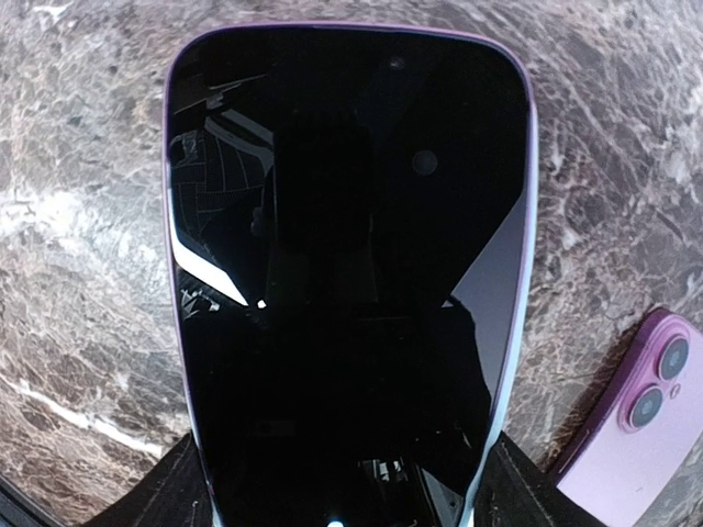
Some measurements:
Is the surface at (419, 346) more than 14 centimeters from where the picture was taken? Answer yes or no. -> No.
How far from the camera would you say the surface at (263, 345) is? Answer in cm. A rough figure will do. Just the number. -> 8
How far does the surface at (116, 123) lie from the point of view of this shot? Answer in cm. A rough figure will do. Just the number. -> 8
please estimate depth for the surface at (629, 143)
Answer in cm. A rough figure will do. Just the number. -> 8
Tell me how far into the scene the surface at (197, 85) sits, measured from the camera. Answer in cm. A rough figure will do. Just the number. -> 8
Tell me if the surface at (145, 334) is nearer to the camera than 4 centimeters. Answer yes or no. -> No.
